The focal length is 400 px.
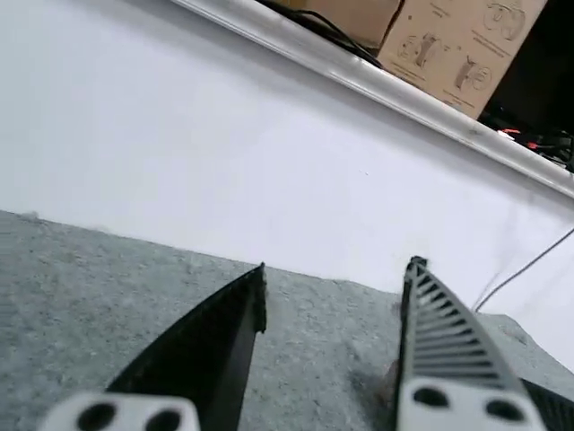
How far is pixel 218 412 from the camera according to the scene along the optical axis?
0.082 m

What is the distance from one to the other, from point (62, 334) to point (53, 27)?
24.7cm

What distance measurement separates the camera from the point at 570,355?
0.868 meters

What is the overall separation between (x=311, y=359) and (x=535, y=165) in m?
0.435

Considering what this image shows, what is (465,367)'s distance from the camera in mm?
84

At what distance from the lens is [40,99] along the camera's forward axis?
35.4 centimetres

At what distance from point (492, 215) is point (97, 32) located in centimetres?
56.3

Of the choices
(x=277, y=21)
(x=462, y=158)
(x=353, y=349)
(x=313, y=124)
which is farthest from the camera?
(x=462, y=158)

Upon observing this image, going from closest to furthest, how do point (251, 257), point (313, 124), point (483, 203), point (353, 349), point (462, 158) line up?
point (353, 349), point (313, 124), point (251, 257), point (462, 158), point (483, 203)

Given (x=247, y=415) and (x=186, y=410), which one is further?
(x=247, y=415)

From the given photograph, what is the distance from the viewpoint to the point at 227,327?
4.06 inches

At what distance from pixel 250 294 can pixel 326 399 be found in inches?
9.50

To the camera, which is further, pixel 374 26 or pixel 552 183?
pixel 552 183

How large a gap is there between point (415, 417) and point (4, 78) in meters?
0.401

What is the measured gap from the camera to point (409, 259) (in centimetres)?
59.0

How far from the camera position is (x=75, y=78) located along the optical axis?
0.356 metres

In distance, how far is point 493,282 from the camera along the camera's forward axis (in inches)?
26.68

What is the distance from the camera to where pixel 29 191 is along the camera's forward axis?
0.381 m

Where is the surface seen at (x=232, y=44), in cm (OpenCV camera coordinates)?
(-5.1, -16.4, 38.6)

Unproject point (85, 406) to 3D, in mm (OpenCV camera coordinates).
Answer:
(-36, 34, 72)

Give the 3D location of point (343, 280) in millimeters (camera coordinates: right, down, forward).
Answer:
(80, 89, 564)

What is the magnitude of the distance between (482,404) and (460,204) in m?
0.551

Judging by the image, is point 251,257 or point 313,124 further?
point 251,257
